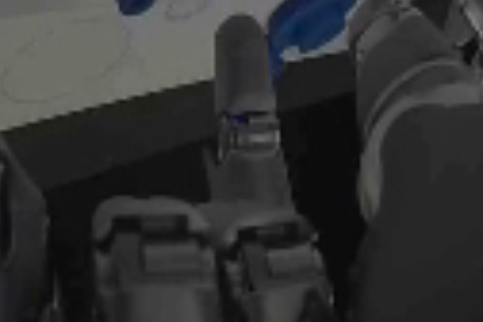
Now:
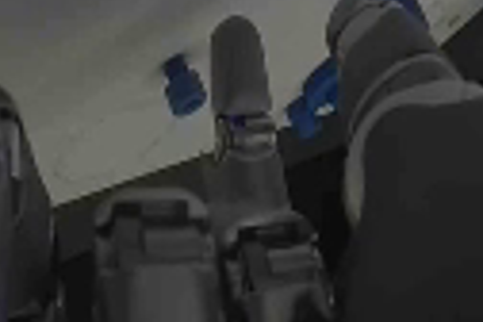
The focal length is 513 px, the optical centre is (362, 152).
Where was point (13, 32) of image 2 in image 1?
out of view
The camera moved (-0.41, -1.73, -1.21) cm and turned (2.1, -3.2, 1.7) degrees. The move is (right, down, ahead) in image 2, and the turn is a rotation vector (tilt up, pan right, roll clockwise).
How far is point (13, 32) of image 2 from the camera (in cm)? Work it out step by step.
Same point in image 1: out of view, so can't triangulate
Depth ≈ 11.3 cm
